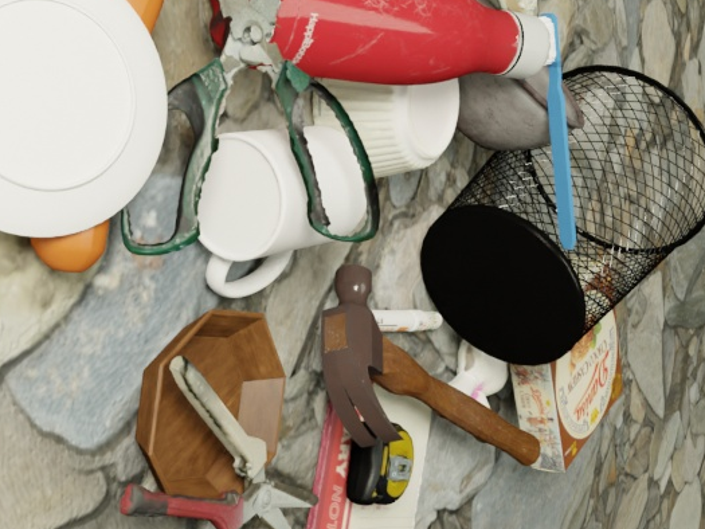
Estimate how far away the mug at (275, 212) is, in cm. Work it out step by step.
Edges: (252, 129), (252, 294)
Real span ≈ 10.0 cm
Span in the image = 294 - 129 = 165 px
Focal length ≈ 1230 px
Distance from the camera = focal length * real span / span in the image = 1230 * 10.0 / 165 = 74.5 cm
